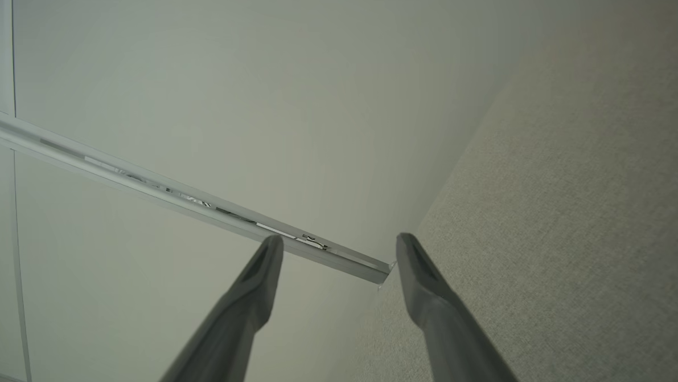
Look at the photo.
- Is the camera closer to the point at (649, 215) than to the point at (490, 28)?
A: No
B: Yes
- B
- Quick one: depth of the point at (304, 358)?
A: 82 cm
B: 163 cm
- A
- Find the distance between the point at (500, 226) and the camera.
A: 8 cm
B: 26 cm
C: 4 cm
D: 14 cm
- B
- Is the point at (640, 79) set back farther from the camera than the point at (282, 10)?
A: Yes
B: No
- B
- depth of the point at (565, 124)
A: 52 cm
B: 110 cm
C: 11 cm
D: 24 cm
- D
